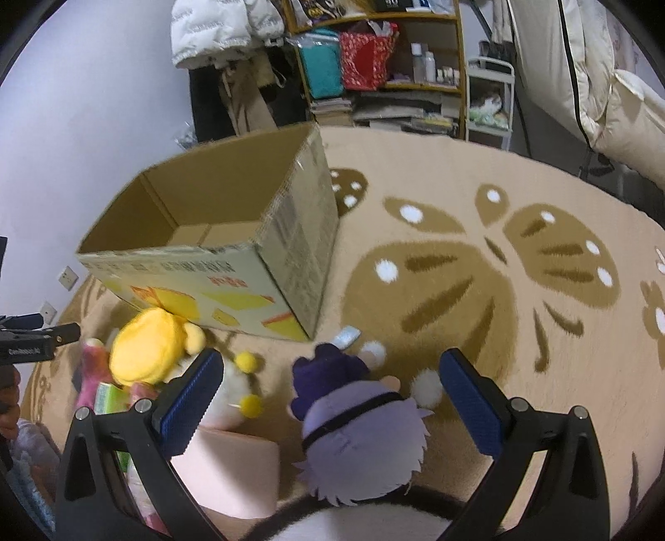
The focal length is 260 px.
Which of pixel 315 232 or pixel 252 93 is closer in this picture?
pixel 315 232

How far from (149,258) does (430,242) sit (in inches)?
9.23

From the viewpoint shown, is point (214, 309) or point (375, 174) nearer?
point (214, 309)

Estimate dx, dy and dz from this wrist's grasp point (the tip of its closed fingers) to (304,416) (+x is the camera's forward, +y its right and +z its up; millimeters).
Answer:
(19, -19, -54)

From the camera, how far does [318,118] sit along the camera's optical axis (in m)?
1.021

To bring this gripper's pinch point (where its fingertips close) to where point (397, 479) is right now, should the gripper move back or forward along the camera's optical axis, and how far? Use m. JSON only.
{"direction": "back", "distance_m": 0.028}

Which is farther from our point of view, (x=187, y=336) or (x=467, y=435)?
(x=187, y=336)

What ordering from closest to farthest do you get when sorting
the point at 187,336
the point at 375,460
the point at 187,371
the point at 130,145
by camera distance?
the point at 187,371, the point at 375,460, the point at 187,336, the point at 130,145

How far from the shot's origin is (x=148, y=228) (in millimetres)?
272

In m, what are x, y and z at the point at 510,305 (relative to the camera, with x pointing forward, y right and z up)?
(0.178, 0.152, -0.025)

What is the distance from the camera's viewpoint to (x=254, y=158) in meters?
0.222

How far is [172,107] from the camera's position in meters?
0.890

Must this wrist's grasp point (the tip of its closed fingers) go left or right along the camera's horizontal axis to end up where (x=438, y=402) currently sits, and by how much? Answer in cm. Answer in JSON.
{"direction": "right", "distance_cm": 7.2}

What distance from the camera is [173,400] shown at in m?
0.064

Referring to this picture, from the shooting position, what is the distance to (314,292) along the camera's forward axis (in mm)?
197

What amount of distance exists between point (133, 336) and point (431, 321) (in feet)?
0.844

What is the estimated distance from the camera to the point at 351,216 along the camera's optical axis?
0.275 metres

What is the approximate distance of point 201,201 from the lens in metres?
0.279

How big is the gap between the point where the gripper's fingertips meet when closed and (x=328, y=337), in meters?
0.069

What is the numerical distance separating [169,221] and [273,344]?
249 millimetres

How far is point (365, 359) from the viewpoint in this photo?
0.591 feet

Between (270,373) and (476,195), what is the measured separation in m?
0.300

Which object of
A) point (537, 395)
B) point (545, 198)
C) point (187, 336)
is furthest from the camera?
point (545, 198)

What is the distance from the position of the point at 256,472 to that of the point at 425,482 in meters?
0.105

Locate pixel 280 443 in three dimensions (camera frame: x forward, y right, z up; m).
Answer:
(0.151, -0.036, -0.118)

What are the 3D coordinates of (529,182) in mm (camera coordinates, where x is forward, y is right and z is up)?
(281, 298, 141)

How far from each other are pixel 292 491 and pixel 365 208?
10.90 inches
